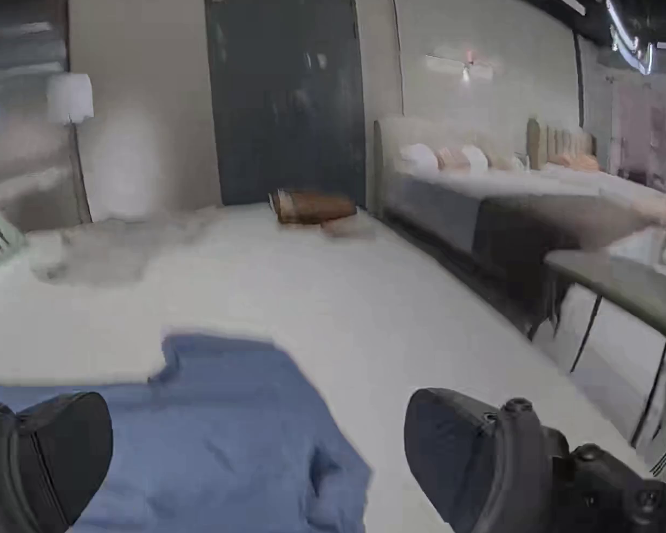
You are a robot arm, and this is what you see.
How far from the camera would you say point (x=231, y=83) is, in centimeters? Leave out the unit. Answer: 233.4
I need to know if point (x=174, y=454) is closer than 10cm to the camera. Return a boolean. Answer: False
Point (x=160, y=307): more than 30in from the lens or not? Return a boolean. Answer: False
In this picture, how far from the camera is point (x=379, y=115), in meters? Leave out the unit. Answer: 2.867
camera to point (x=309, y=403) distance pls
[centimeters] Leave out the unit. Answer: 37.7
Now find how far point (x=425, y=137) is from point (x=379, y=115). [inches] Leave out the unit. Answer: 19.9
